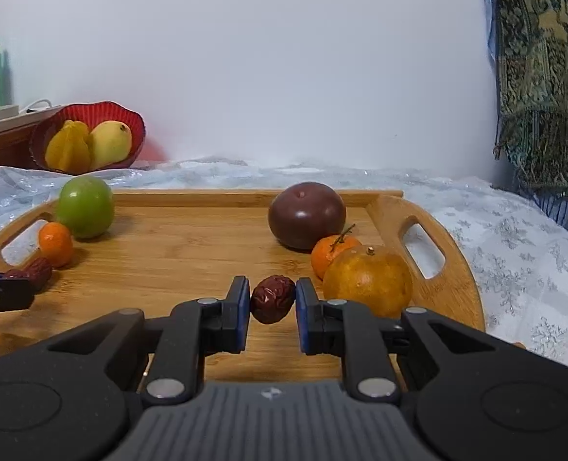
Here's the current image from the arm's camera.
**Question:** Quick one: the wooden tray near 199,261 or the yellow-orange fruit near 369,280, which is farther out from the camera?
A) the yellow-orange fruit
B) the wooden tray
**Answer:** B

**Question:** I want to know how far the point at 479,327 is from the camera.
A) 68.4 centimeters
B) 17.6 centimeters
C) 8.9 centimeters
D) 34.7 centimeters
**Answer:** B

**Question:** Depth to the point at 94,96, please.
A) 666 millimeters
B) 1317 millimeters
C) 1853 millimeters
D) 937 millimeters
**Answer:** A

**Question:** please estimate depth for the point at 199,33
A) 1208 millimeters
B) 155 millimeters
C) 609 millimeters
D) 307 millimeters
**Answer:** C

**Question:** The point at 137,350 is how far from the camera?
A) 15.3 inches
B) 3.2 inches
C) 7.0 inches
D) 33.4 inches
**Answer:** B

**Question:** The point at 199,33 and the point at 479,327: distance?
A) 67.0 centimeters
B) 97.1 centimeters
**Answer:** A

